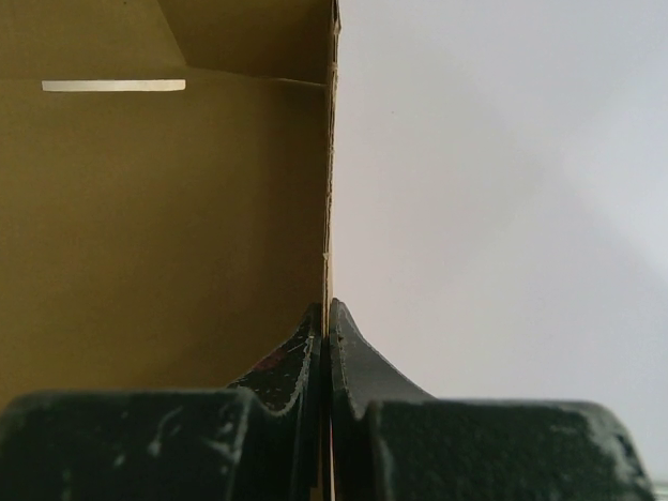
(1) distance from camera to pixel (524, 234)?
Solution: 55.1 cm
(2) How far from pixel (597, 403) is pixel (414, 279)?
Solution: 35.2 cm
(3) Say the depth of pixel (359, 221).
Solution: 58.5 cm
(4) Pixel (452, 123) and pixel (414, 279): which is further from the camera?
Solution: pixel (414, 279)
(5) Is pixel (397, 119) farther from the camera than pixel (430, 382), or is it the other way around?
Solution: pixel (430, 382)
